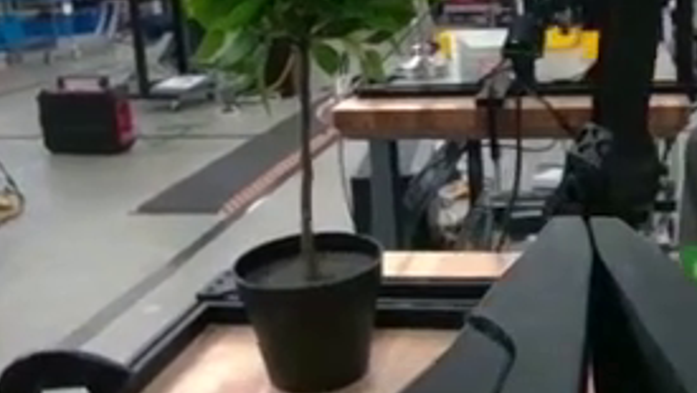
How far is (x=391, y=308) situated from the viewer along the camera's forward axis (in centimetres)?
77.8

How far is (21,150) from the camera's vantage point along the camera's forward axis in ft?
16.512

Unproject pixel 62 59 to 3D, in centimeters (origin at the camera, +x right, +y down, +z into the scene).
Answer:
(-185.0, -92.5, 586.2)

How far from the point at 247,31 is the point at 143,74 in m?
5.132

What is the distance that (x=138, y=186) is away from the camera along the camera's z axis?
4.274 m

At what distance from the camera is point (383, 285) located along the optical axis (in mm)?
830

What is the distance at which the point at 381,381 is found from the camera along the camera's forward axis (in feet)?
2.252

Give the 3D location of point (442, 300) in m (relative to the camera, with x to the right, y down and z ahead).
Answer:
(0.090, 0.097, 0.783)

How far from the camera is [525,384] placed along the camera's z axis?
0.206ft

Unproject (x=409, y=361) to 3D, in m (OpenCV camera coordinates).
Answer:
(0.054, 0.138, 0.712)

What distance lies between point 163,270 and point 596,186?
8.919 ft

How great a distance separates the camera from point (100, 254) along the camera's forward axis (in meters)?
3.463

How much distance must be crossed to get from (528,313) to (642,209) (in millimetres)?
666

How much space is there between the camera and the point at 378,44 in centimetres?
60.8

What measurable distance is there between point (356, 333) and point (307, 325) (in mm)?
43

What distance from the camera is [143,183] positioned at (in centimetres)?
431.4
